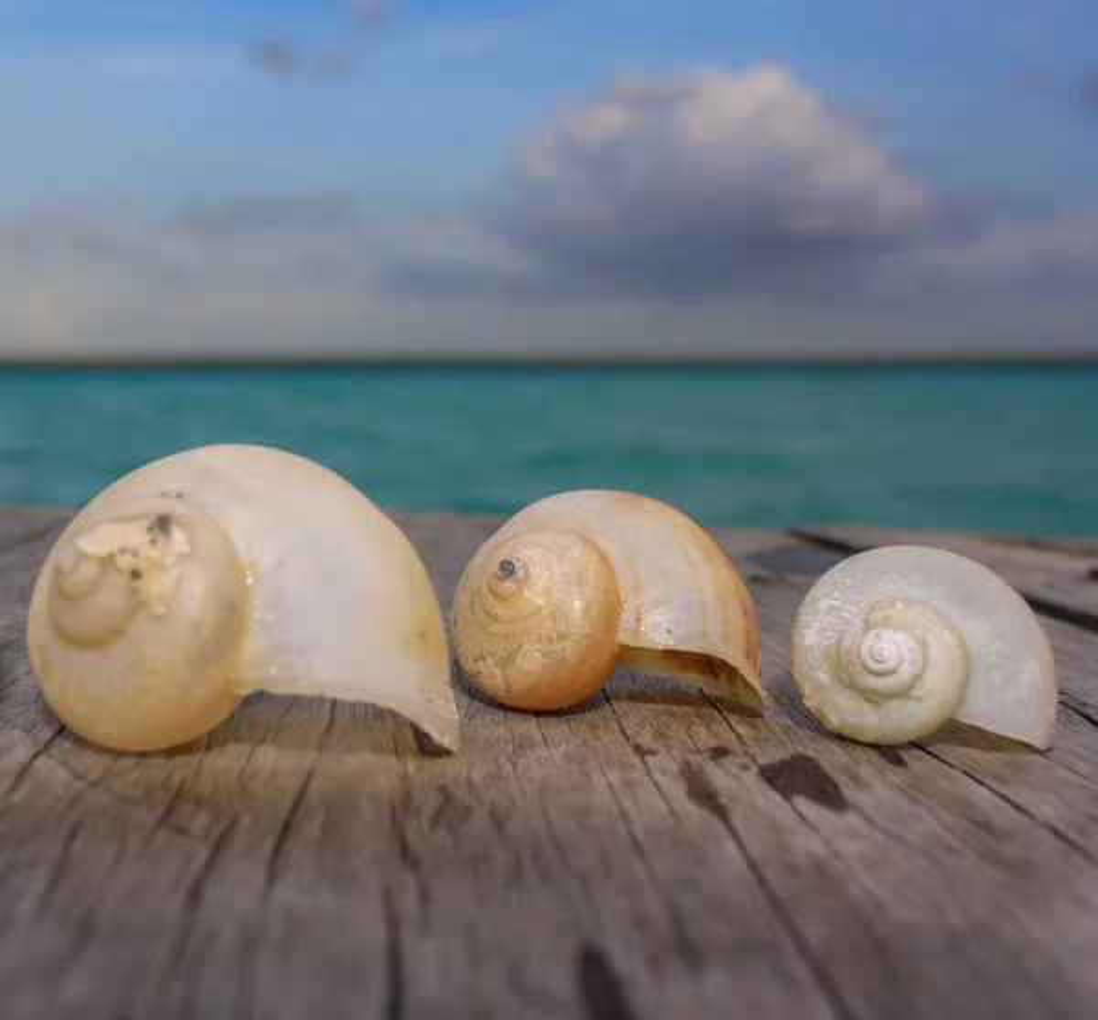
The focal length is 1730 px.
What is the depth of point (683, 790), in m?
0.171
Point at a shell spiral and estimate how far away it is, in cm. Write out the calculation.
Position in the image: (921, 649)
Opposite edges: (793, 625), (1056, 678)
Size in the image = √((1056 − 793)² + (678 − 625)²) = 268 px
Actual size ≈ 2.9 cm
Depth = focal length × actual size ÷ size in the image = 1730 × 2.9 ÷ 268 = 18.7 cm
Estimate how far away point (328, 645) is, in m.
0.171
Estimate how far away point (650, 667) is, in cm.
20.7
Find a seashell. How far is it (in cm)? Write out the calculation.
Position in the image: (233, 603)
Opposite edges: (32, 603), (434, 599)
Size in the image = √((434 − 32)² + (603 − 599)²) = 402 px
Actual size ≈ 4.0 cm
Depth = focal length × actual size ÷ size in the image = 1730 × 4.0 ÷ 402 = 17.2 cm
